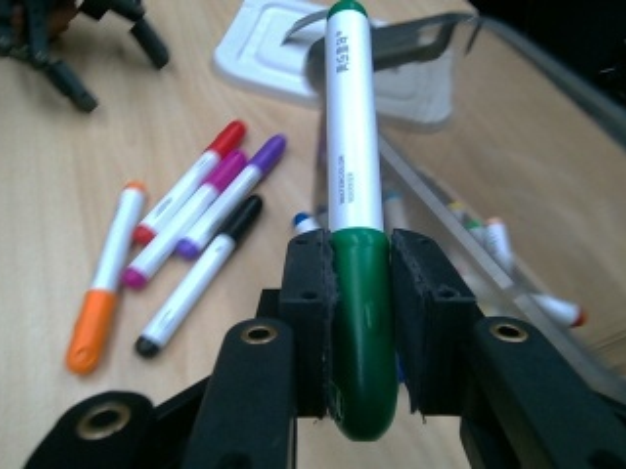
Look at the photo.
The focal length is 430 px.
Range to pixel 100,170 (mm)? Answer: 322 millimeters
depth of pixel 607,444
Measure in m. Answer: 0.05 meters
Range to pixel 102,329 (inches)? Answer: 10 inches
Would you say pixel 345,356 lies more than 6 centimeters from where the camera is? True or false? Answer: true
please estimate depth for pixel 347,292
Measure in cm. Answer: 10 centimeters
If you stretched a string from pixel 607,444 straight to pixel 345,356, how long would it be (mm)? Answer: 51 millimeters
